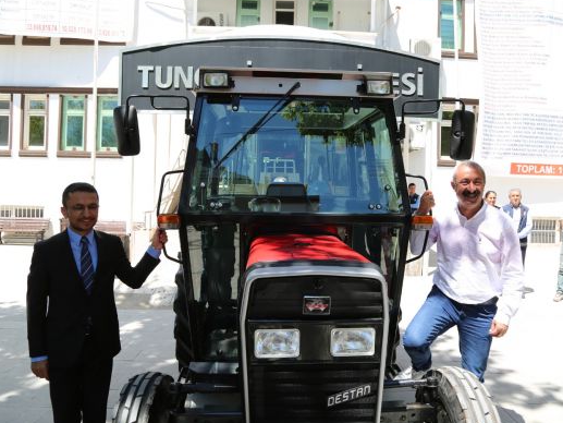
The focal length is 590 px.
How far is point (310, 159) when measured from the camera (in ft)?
12.9

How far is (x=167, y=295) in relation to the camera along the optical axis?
944 centimetres

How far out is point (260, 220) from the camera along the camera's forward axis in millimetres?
3765

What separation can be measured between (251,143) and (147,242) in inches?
443

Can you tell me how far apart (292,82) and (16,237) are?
1629 cm

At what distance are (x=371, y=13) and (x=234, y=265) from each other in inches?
593

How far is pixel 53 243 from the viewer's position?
3.42 metres

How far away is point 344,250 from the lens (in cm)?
344

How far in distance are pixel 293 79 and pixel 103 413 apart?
242cm

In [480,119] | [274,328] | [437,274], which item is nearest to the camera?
[274,328]

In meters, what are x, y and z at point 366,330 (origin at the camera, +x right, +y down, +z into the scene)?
(0.43, 0.60, 2.94)

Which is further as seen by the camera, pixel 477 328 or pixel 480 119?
pixel 480 119

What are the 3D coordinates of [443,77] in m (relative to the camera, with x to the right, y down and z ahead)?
(4.92, -4.05, 17.69)

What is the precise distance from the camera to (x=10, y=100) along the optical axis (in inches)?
726

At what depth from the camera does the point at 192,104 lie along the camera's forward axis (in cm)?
1200

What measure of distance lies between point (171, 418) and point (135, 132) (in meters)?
1.95

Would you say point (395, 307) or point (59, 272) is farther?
point (395, 307)

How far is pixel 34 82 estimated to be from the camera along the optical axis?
1827 cm

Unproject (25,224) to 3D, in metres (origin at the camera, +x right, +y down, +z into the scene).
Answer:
(-7.53, 0.37, 17.52)

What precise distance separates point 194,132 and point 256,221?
73cm

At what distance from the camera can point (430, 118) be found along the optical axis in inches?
394

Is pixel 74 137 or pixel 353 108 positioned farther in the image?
pixel 74 137

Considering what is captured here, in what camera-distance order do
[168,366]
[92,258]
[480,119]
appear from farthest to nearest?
[480,119] → [168,366] → [92,258]
